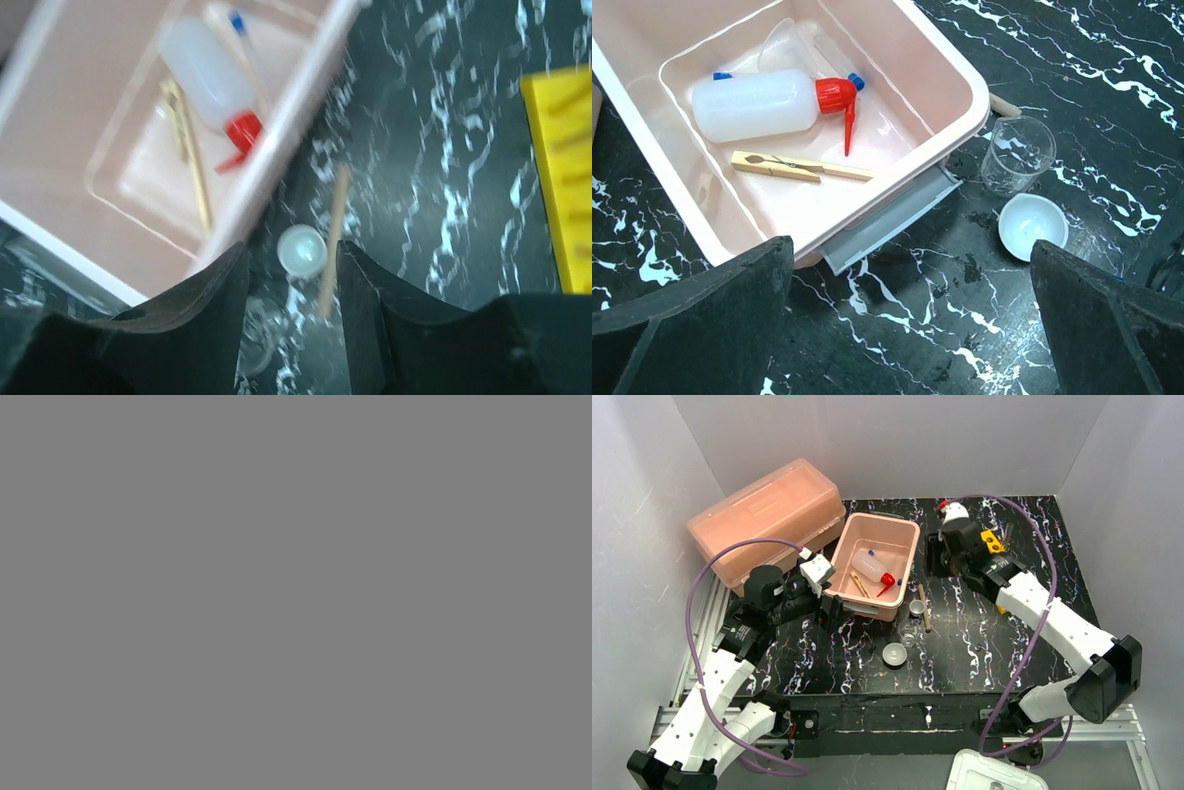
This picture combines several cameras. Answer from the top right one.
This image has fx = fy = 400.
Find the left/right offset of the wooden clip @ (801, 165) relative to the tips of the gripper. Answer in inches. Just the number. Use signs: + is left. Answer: +4.4
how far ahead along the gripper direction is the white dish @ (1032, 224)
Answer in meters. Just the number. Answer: 0.143
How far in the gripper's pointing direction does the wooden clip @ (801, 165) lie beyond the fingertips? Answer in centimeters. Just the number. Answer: 19.6
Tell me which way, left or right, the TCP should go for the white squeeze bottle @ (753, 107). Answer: left
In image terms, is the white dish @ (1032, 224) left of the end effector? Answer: no
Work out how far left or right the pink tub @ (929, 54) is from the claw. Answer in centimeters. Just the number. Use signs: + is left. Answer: -1.2
